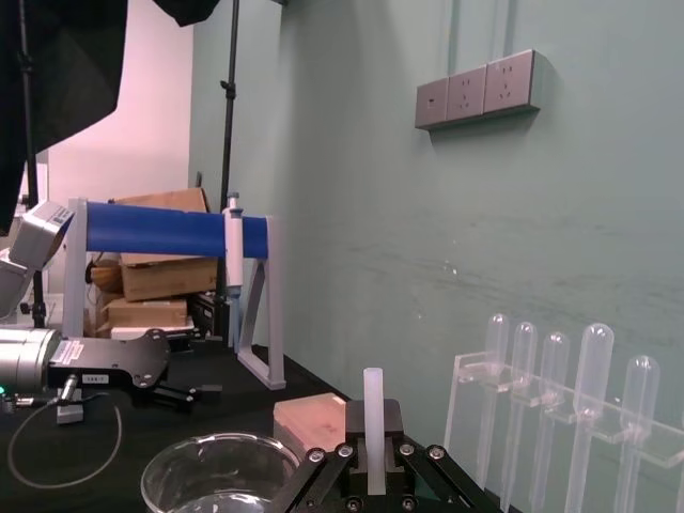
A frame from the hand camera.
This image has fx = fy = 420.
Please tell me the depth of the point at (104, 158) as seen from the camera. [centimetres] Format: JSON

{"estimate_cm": 230.8}

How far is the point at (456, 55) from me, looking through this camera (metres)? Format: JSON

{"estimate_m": 0.836}

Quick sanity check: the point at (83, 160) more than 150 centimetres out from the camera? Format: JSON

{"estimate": true}

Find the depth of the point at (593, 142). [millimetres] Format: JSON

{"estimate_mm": 622}

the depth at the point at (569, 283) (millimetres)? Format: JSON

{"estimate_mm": 651}

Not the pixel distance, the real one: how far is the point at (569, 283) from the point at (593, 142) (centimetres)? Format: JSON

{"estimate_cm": 21.5}

